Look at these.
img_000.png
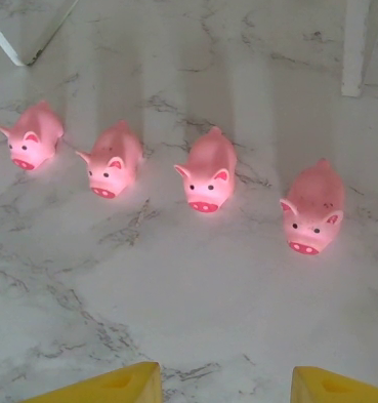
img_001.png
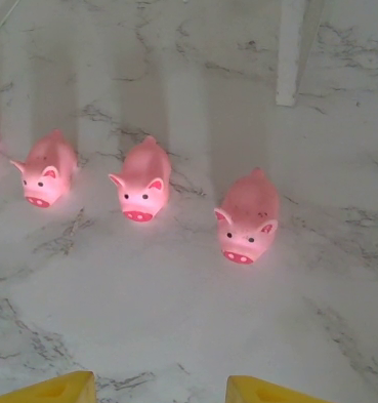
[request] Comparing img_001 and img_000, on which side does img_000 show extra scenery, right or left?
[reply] Left.
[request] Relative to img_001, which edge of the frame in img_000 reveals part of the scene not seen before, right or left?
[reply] Left.
